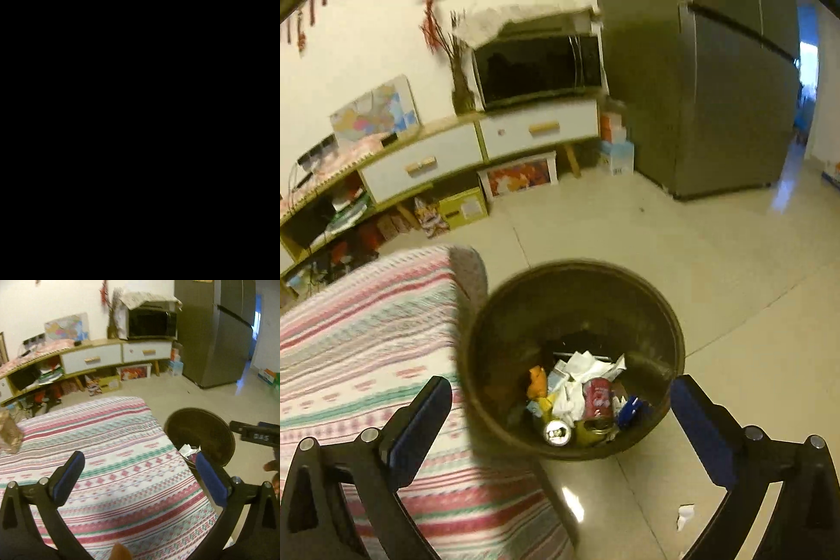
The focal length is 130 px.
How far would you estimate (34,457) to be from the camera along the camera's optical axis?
0.268 metres

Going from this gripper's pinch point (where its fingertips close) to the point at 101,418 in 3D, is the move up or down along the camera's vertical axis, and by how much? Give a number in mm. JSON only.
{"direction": "up", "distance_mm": 33}

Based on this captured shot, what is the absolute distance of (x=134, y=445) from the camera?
1.051ft

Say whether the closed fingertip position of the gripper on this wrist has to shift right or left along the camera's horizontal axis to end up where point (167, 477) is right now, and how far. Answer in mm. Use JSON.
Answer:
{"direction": "right", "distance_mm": 60}

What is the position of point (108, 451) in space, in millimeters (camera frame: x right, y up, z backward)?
(-75, -77, -306)

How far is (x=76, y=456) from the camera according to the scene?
96 millimetres

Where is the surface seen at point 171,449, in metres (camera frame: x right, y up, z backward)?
(0.080, -0.073, -0.323)

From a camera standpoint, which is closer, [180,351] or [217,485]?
[217,485]

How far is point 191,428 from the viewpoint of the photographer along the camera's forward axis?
0.519 meters

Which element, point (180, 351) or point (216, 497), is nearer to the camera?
point (216, 497)

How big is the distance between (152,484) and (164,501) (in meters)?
0.046

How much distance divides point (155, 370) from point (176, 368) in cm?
21.6

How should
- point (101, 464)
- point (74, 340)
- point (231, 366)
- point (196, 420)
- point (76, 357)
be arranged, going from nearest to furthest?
point (101, 464)
point (196, 420)
point (76, 357)
point (74, 340)
point (231, 366)

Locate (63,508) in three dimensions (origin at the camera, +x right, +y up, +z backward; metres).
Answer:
(-0.157, -0.185, -0.195)

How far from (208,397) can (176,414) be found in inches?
30.63

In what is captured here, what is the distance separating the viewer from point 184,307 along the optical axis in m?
0.862

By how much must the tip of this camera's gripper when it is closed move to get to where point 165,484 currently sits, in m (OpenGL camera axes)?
(0.055, -0.106, -0.121)

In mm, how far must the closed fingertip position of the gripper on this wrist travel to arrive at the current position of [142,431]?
230

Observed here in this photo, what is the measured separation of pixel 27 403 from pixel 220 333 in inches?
65.88

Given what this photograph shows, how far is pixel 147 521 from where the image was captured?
7.57 inches

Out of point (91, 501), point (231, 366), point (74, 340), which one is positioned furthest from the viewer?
point (231, 366)

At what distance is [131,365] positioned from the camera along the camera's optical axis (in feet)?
3.619

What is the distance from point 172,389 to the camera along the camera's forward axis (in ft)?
3.655

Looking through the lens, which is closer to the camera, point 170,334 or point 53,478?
point 53,478

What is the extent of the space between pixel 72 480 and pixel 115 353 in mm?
1031

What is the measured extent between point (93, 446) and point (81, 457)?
0.749 ft

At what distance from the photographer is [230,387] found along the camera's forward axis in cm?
123.2
